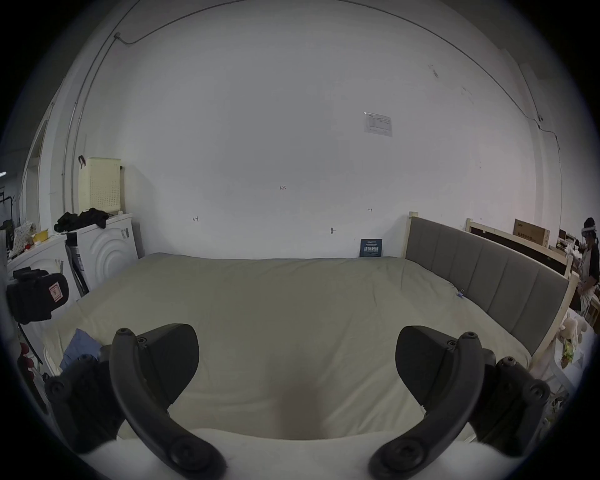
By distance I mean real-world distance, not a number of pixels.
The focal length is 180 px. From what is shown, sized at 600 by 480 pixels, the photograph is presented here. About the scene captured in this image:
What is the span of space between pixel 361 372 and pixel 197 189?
53.16 inches

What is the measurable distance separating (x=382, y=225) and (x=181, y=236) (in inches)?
59.97

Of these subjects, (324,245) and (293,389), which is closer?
(293,389)

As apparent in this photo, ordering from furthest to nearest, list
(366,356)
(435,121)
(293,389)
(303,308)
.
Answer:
1. (435,121)
2. (303,308)
3. (366,356)
4. (293,389)

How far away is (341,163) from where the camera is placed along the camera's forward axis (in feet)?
3.596

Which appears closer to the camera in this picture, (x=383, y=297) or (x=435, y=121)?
(x=383, y=297)

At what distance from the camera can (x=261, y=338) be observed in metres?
0.492

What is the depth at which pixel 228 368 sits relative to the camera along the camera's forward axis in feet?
1.209

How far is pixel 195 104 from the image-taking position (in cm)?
91.5

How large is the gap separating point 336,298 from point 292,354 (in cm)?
33.9

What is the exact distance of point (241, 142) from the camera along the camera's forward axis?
1.030 metres

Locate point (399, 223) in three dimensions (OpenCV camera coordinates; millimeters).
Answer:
(758, -126, 1214)

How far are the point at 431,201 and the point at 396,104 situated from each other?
830mm

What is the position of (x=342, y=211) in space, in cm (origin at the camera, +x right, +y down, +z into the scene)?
(28.8, -19.6, 117.8)

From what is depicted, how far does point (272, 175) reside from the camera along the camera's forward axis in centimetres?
109.9

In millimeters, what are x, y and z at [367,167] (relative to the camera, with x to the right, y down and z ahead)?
(466, -507, 1105)

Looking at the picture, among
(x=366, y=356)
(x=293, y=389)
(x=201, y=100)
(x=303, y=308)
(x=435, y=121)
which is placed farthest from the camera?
(x=435, y=121)

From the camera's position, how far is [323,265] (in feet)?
3.512

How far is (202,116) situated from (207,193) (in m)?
0.593

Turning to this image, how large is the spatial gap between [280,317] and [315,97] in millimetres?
1322

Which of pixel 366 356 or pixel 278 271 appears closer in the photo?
pixel 366 356

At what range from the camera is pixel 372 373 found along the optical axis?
1.178 feet

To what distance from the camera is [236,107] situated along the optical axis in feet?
3.137
